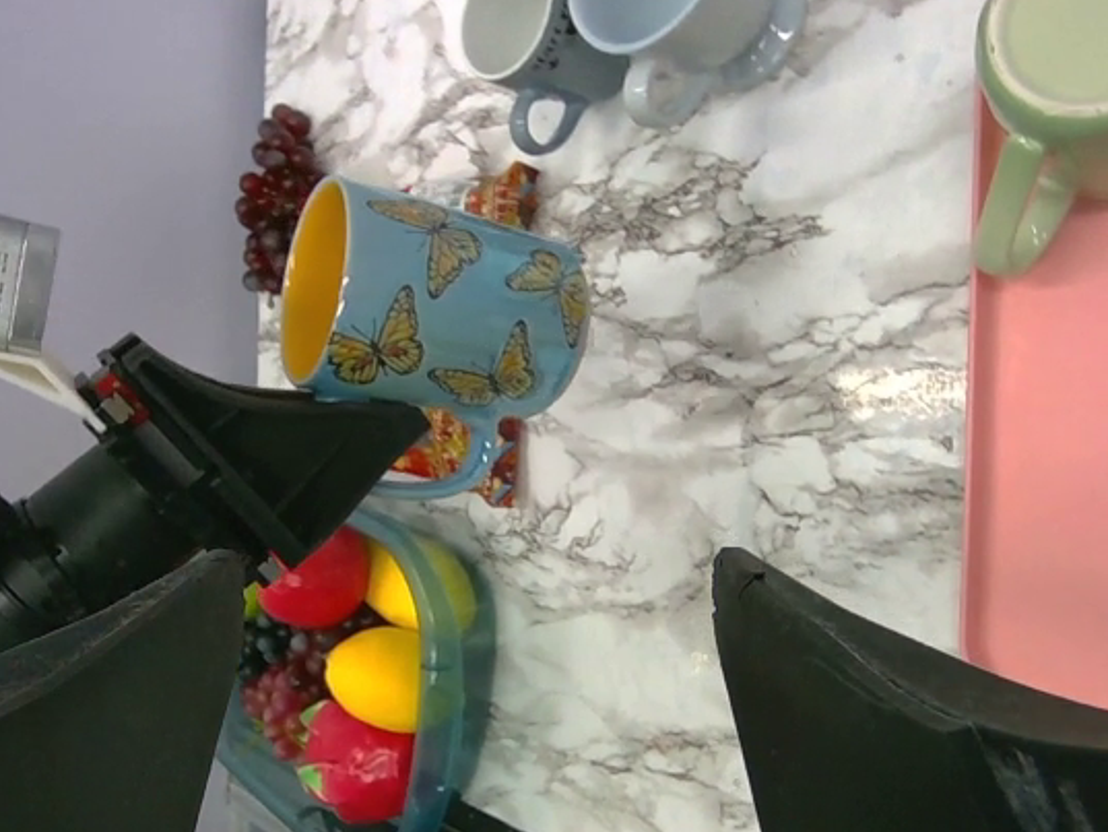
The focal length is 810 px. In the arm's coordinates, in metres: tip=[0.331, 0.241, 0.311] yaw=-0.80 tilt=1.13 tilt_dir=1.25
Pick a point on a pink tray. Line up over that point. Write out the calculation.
Pink tray: at (1065, 405)
Spot straight below the gripper: (960, 528)
Gap right in the picture: about 0.042 m
Gap up in the picture: about 0.051 m
Picture right, in the arm's axes = (cos(yaw), sin(yaw)) = (cos(-0.80), sin(-0.80)) = (0.697, -0.717)
Picture up, in the arm's axes = (-sin(yaw), cos(yaw)) = (0.717, 0.697)
Move = gap right * picture right + gap up * picture up = 0.042 * (0.697, -0.717) + 0.051 * (0.717, 0.697) = (0.066, 0.005) m
Goal = tip + move = (0.331, 0.241) + (0.066, 0.005) = (0.397, 0.246) m
Length of the move = sqrt(0.066^2 + 0.005^2) = 0.066 m
Lined up before moving (within 0.02 m)? 0.066 >= 0.02, so no
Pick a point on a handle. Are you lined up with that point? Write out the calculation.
Handle: at (1028, 199)
Spot straight below the gripper: (960, 528)
Gap right in the picture: about 0.046 m
Gap up in the picture: about 0.119 m
Picture right, in the arm's axes = (cos(yaw), sin(yaw)) = (cos(-0.80), sin(-0.80)) = (0.697, -0.717)
Picture up, in the arm's axes = (-sin(yaw), cos(yaw)) = (0.717, 0.697)
Move = gap right * picture right + gap up * picture up = 0.046 * (0.697, -0.717) + 0.119 * (0.717, 0.697) = (0.117, 0.050) m
Goal = tip + move = (0.331, 0.241) + (0.117, 0.050) = (0.448, 0.291) m
Length of the move = sqrt(0.117^2 + 0.050^2) = 0.127 m
Lined up (within 0.02 m)? 0.127 >= 0.02, so no
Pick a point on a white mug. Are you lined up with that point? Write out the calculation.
White mug: at (698, 23)
Spot straight below the gripper: (960, 528)
Gap right in the picture: about -0.069 m
Gap up in the picture: about 0.223 m
Picture right, in the arm's axes = (cos(yaw), sin(yaw)) = (cos(-0.80), sin(-0.80)) = (0.697, -0.717)
Picture up, in the arm's axes = (-sin(yaw), cos(yaw)) = (0.717, 0.697)
Move = gap right * picture right + gap up * picture up = -0.069 * (0.697, -0.717) + 0.223 * (0.717, 0.697) = (0.112, 0.205) m
Goal = tip + move = (0.331, 0.241) + (0.112, 0.205) = (0.443, 0.446) m
Length of the move = sqrt(0.112^2 + 0.205^2) = 0.234 m
Lined up (within 0.02 m)? 0.234 >= 0.02, so no
